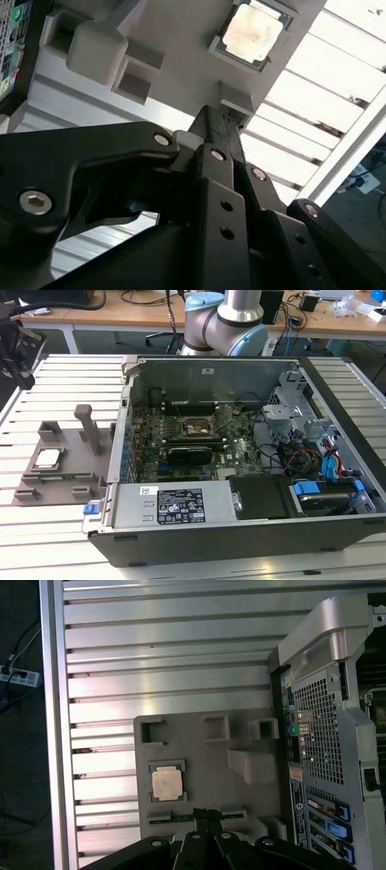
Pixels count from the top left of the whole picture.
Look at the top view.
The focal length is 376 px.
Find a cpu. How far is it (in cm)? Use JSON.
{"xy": [251, 27], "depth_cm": 32.1}
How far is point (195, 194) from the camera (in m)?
0.098
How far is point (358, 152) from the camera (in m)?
0.409
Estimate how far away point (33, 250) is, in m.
0.069
